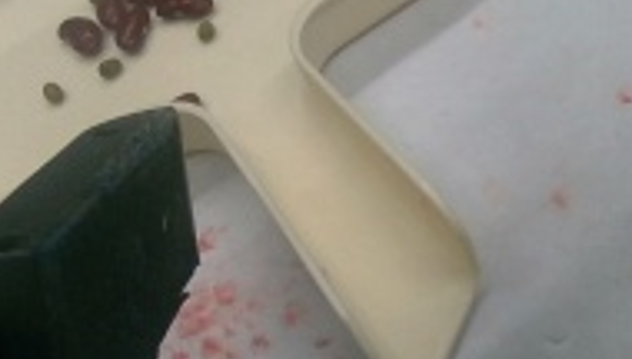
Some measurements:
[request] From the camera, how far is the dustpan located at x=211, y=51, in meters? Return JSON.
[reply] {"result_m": 0.198}
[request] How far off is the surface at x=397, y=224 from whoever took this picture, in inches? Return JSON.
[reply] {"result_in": 6.1}
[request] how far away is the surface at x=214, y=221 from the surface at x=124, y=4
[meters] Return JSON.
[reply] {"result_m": 0.079}
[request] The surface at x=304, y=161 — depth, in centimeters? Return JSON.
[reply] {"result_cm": 17.0}
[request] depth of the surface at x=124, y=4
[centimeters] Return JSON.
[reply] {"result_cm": 21.3}
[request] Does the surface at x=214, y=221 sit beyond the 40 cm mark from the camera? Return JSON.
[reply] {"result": false}
